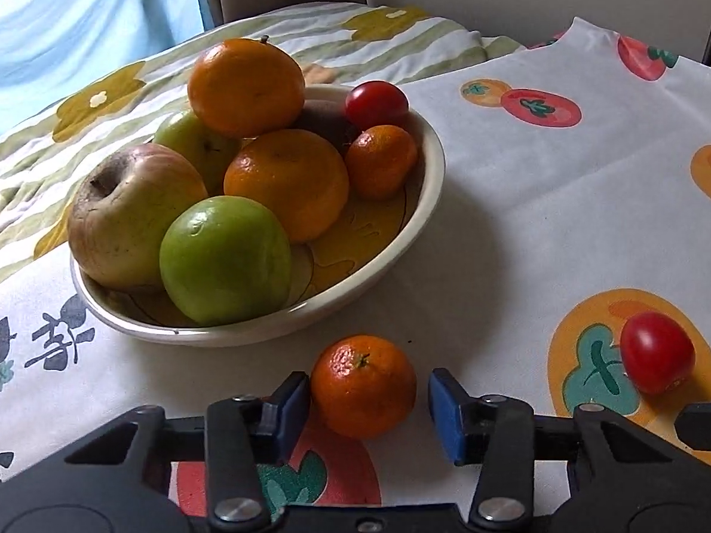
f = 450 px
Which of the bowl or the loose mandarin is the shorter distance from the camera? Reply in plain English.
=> The loose mandarin, by the look of it.
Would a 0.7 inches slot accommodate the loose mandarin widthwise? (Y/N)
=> N
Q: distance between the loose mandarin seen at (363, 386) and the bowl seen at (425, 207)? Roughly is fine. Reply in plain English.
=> Just about 3 inches.
